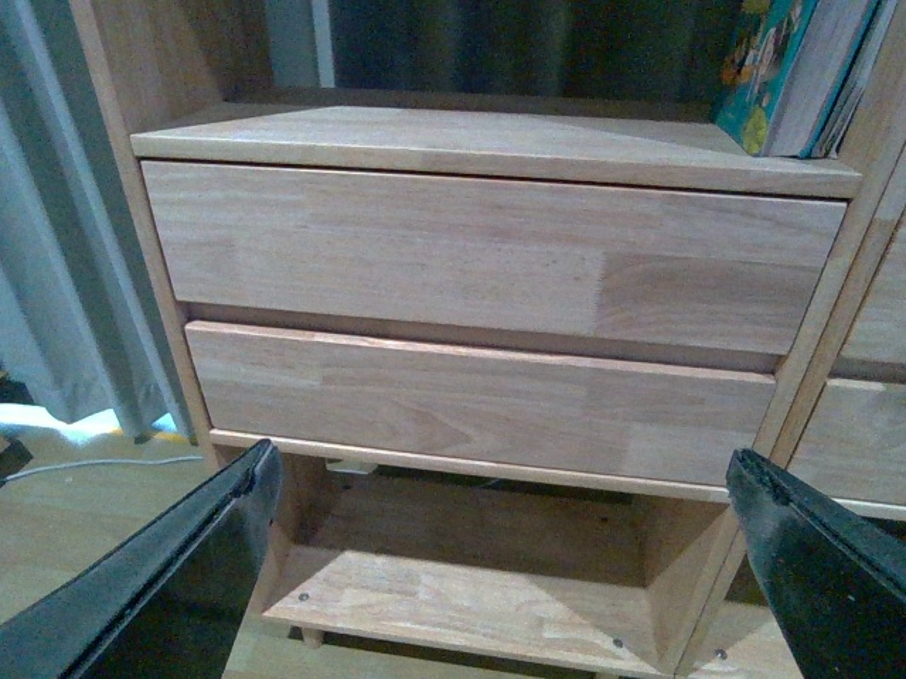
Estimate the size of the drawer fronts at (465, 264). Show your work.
Real size: about 53.7 cm
Edge pixels: (164, 246), (813, 286)
Size in the image = sqrt((813 - 164)^2 + (286 - 246)^2) = 650 px
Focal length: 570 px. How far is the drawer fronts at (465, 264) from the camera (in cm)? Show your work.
Distance from the camera = focal length * real size / size in the image = 570 * 53.7 / 650 = 47.1 cm
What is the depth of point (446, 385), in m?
0.527
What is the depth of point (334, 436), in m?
0.585
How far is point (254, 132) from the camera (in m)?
0.468
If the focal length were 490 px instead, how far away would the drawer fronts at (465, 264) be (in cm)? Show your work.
Distance from the camera = focal length * real size / size in the image = 490 * 53.7 / 650 = 40.5 cm
